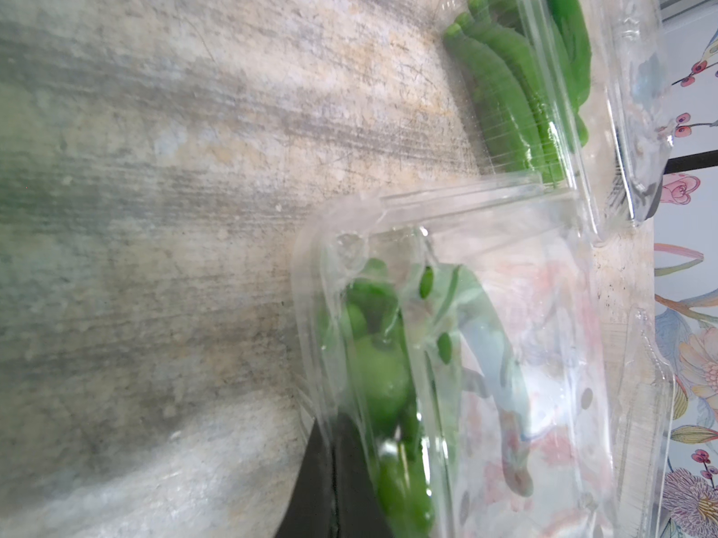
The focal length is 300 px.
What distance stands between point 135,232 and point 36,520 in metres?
0.085

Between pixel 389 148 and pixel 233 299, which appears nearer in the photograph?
pixel 233 299

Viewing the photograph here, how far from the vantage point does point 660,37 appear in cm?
47.0

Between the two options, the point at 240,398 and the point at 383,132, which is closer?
the point at 240,398

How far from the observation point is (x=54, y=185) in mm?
83

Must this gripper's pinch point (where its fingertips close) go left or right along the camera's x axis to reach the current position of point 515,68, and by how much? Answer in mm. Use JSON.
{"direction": "right", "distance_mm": 95}

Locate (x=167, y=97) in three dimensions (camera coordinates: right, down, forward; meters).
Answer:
(-0.068, -0.057, 0.100)

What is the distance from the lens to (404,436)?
92 millimetres

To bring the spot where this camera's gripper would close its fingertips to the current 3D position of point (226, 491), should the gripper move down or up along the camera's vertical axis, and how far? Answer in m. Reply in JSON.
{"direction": "down", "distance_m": 0.033}

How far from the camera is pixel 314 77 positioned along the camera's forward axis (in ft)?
0.442

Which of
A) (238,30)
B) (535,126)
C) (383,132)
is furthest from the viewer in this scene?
(535,126)

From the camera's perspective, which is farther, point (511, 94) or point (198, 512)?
point (511, 94)

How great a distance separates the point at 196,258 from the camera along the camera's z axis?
107 millimetres

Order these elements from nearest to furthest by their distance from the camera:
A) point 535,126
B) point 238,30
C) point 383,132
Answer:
point 238,30
point 383,132
point 535,126

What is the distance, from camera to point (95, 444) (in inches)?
3.57

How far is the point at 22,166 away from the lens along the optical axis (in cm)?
7.9

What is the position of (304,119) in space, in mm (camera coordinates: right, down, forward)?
(-25, -63, 132)

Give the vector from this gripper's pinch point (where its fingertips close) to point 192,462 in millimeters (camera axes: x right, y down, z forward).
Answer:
(-54, 19, 12)

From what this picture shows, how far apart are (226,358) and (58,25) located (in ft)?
0.375

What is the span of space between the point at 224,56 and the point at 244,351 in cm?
10.9

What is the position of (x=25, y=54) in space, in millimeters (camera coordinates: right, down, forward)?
(-97, -59, 79)

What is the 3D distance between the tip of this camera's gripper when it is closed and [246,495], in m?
0.058

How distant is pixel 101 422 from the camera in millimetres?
91

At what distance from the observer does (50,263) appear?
0.083 metres

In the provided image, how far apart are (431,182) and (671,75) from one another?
598 mm

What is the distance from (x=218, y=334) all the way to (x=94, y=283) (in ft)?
0.140
